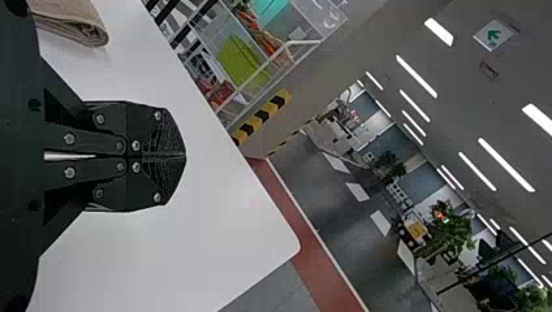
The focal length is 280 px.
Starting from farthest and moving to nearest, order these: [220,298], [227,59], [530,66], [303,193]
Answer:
1. [303,193]
2. [530,66]
3. [227,59]
4. [220,298]

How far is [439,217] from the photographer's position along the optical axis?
847.5cm

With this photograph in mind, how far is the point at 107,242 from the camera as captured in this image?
30.2 cm

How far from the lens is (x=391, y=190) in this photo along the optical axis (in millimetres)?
9124

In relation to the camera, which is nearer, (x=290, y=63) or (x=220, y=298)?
(x=220, y=298)

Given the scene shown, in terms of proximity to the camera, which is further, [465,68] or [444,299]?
[444,299]

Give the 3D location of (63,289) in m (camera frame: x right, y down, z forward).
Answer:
(-0.189, 0.117, 0.244)

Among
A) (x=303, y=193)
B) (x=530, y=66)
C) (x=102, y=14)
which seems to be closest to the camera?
(x=102, y=14)

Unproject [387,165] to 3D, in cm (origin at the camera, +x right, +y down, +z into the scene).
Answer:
(337.0, 34.6, 888.6)

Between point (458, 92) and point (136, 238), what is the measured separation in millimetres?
5702

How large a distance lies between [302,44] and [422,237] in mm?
7943

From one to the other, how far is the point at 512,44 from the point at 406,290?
12.701 ft

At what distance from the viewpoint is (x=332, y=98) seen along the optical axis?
3.027 m

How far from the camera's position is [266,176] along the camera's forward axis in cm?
320.1

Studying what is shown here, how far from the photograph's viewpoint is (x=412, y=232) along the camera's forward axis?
27.341 ft

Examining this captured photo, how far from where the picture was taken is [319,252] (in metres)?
2.961

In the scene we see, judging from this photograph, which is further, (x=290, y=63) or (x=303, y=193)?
(x=303, y=193)

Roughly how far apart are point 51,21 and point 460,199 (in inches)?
401.28

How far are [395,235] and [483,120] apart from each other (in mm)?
3794

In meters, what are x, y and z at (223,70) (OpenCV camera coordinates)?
(-0.387, -0.571, 1.918)

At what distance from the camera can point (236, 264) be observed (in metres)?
0.437

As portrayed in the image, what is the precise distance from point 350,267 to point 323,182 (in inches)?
77.68

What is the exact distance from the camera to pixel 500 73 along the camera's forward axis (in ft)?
11.127
